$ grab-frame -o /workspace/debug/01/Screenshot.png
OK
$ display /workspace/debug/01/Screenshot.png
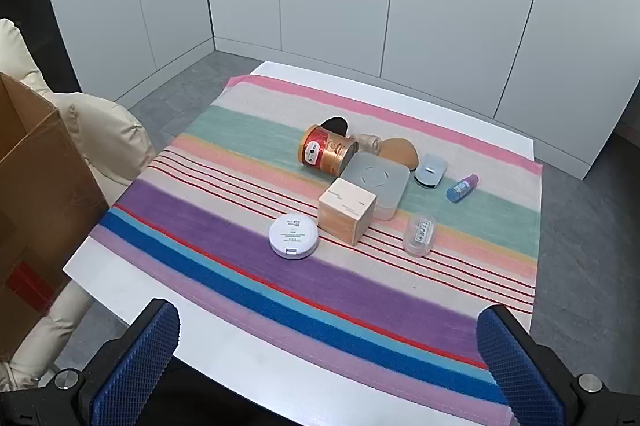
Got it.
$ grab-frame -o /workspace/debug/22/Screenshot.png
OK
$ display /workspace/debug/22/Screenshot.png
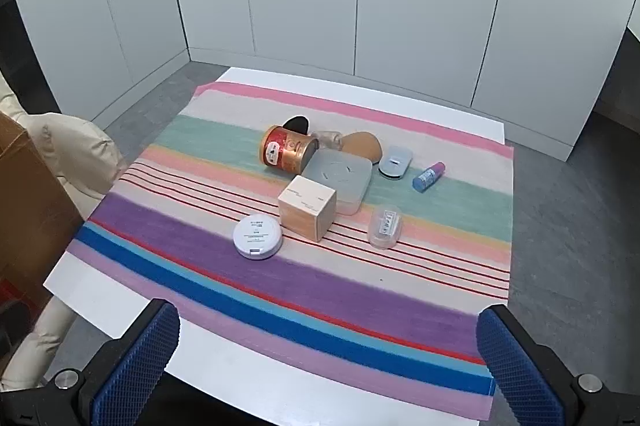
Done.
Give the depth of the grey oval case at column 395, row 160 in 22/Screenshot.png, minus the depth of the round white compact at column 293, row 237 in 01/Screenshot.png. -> 3.5in
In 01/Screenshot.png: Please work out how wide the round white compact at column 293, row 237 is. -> approximately 2.2in
